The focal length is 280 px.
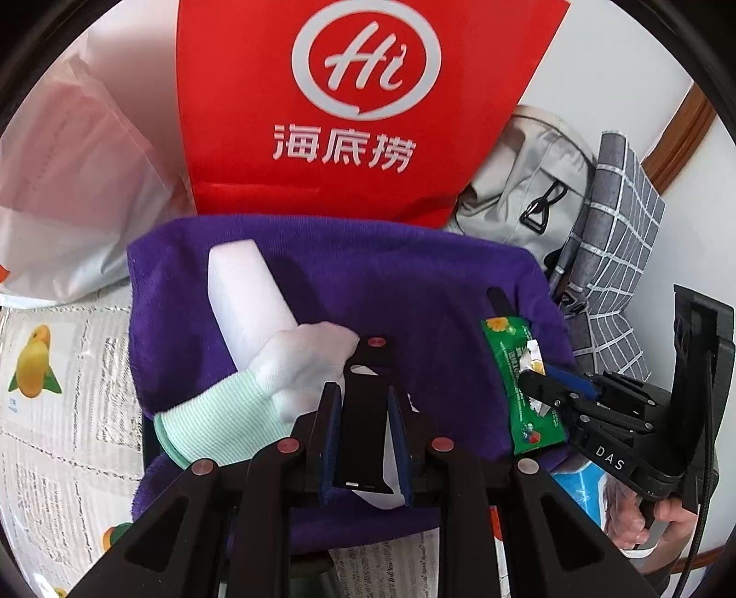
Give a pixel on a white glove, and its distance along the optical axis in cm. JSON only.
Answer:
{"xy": [285, 364], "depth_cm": 11.8}

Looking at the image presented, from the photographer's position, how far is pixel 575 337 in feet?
0.754

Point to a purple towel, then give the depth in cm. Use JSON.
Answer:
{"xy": [322, 276], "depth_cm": 21.2}

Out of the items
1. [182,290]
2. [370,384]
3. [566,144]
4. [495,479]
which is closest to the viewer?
[495,479]

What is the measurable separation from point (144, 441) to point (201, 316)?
9.2 centimetres

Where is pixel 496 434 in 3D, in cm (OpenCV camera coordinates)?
(10.2, 8.8, 18.9)

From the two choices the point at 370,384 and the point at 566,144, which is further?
the point at 566,144

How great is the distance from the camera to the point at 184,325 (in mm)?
153

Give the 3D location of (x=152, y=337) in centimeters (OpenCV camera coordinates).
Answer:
(-12.0, 1.0, 12.8)

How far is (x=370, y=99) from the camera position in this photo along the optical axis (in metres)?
0.133

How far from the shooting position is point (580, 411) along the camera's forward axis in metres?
0.127

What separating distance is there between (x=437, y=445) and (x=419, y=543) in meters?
0.133

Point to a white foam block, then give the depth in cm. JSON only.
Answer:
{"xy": [249, 295], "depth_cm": 13.6}

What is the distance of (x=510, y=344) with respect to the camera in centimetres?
22.6

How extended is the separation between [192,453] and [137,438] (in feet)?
0.248

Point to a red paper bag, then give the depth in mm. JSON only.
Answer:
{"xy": [364, 106], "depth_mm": 137}

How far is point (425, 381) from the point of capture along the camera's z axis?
0.197m

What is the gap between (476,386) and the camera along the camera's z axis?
8.13 inches

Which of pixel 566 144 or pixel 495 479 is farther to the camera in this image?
pixel 566 144

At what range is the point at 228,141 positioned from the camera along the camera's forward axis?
0.143 meters

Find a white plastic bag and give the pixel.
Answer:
(69, 184)
